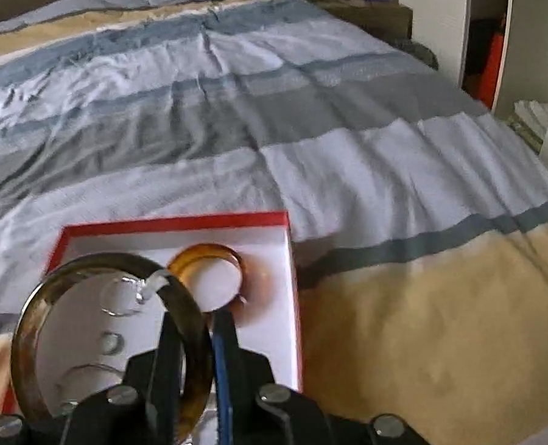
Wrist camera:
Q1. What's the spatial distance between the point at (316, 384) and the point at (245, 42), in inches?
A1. 29.7 inches

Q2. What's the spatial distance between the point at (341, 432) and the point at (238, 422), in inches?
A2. 0.9 inches

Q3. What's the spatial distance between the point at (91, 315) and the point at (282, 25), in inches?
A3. 33.8 inches

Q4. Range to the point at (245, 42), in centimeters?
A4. 78.2 centimeters

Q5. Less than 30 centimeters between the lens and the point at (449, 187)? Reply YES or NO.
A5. NO

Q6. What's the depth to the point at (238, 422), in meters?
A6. 0.073 meters

